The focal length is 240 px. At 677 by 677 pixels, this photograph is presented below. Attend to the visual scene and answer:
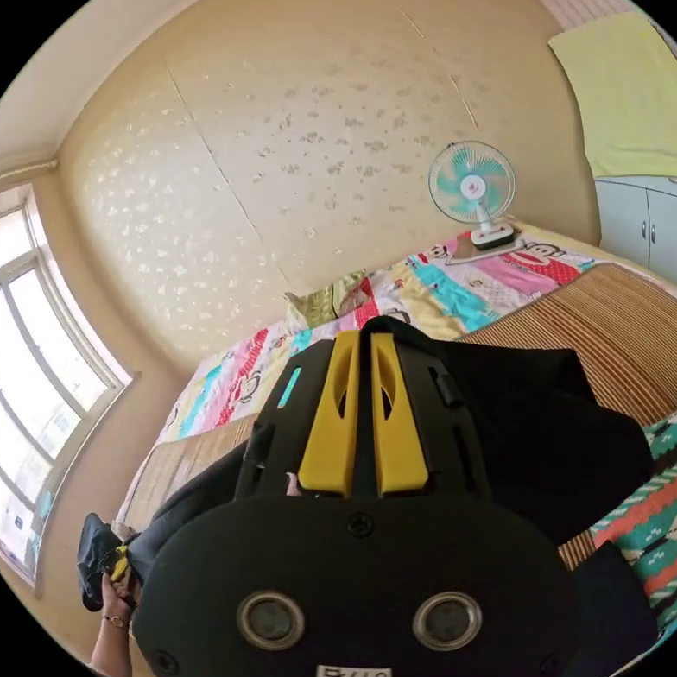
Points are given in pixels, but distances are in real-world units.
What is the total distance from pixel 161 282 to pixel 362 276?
159.2cm

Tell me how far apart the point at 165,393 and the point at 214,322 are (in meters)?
0.899

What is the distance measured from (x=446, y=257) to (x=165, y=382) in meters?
2.520

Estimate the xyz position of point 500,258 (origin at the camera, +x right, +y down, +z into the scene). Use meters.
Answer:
(0.739, -0.371, 0.922)

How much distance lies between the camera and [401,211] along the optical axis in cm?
133.1

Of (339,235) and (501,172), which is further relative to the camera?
(339,235)

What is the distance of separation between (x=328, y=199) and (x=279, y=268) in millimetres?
545

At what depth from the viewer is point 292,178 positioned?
4.130ft

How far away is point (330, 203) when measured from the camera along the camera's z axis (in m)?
1.331

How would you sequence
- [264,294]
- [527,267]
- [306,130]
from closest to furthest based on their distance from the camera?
[527,267] < [306,130] < [264,294]

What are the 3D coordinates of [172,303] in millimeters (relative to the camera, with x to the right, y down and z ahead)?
(-1378, -285, 1739)

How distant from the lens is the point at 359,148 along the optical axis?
1143mm

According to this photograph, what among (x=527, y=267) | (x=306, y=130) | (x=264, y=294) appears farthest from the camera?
(x=264, y=294)

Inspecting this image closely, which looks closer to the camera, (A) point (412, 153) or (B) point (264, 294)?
(A) point (412, 153)

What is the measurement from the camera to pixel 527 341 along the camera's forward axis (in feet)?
1.763

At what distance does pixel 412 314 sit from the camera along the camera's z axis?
0.947 meters

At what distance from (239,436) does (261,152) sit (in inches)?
60.12

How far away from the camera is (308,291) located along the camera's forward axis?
163.9 centimetres

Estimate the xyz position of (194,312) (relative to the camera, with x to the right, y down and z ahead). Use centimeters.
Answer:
(-116.6, -21.0, 177.3)

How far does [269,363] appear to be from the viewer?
1.279 meters

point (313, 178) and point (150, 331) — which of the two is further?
point (150, 331)

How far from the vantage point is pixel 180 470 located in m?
0.876

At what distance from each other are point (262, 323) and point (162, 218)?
111.2 centimetres
